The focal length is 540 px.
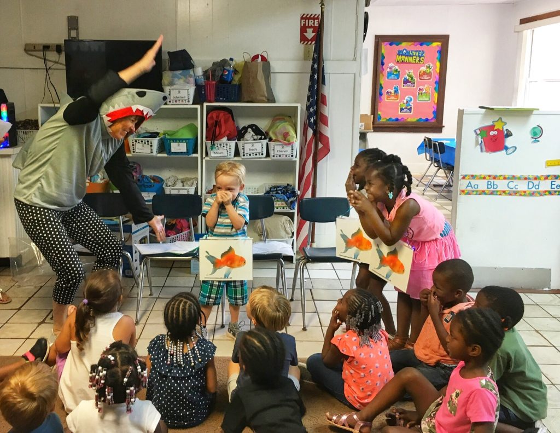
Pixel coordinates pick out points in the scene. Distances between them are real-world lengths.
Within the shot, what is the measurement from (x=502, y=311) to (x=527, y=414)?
1.39ft

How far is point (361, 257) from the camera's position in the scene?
10.3 ft

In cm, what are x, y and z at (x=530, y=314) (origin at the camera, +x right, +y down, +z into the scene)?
(173, 67, 373)

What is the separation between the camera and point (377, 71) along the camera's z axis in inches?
362

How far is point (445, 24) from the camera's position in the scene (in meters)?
9.13

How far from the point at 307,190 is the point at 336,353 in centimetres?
267

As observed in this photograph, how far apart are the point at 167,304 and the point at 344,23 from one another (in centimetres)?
348

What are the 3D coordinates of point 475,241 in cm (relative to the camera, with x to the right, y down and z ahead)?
(146, 18, 403)

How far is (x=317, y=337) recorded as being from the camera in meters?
3.35

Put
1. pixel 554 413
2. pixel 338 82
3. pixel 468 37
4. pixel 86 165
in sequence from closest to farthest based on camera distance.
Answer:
pixel 554 413 → pixel 86 165 → pixel 338 82 → pixel 468 37

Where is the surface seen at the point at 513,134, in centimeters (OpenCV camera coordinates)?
(166, -58, 385)

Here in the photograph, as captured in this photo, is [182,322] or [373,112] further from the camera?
[373,112]

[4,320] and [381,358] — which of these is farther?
[4,320]

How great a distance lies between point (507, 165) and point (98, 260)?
9.41 feet

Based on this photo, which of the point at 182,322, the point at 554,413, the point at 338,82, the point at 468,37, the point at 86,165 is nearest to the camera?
the point at 182,322

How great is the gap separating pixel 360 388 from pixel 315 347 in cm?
87

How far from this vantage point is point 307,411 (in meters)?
2.53

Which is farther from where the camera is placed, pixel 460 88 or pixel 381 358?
pixel 460 88

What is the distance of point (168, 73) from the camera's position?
4578 millimetres

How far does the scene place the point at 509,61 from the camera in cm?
909

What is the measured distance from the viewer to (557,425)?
2.44 meters

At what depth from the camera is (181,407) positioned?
7.47 feet

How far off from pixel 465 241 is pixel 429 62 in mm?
6061
